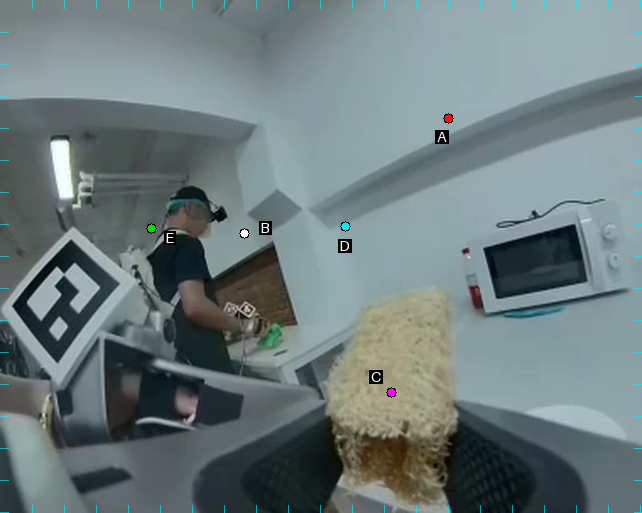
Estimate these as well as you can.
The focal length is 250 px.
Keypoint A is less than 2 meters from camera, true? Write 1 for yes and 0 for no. 1
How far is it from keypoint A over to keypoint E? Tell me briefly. Keypoint E lies at a distance from keypoint A of about 3.95 meters.
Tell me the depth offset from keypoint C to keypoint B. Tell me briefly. The front-to-back separation from keypoint C back to keypoint B is 2.24 meters.
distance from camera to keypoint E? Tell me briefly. Measured from the camera, keypoint E is 3.55 meters away.
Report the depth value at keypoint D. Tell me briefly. The range from the camera to keypoint D is 1.62 meters.
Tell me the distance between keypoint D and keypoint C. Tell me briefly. The segment joining keypoint D and keypoint C has a length of 1.56 meters.
